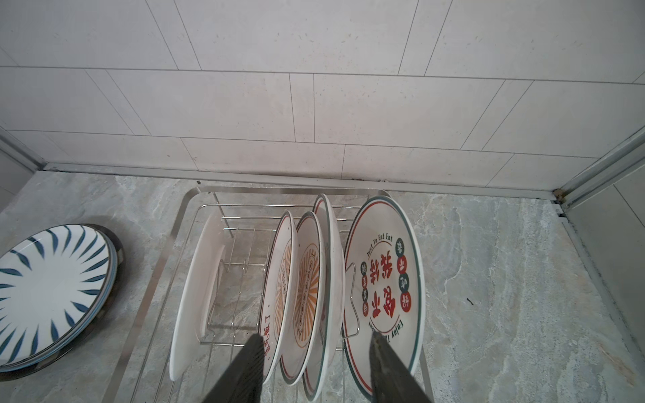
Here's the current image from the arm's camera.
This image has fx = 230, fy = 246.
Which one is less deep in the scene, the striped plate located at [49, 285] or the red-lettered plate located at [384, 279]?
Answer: the red-lettered plate
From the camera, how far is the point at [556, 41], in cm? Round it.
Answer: ~28 centimeters
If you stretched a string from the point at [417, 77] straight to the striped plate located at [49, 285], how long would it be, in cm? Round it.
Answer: ~65 centimeters
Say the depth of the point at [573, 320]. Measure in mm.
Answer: ~341 millimeters
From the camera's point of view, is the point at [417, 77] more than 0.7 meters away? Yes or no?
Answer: no
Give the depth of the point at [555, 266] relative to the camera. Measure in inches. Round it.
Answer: ~15 inches
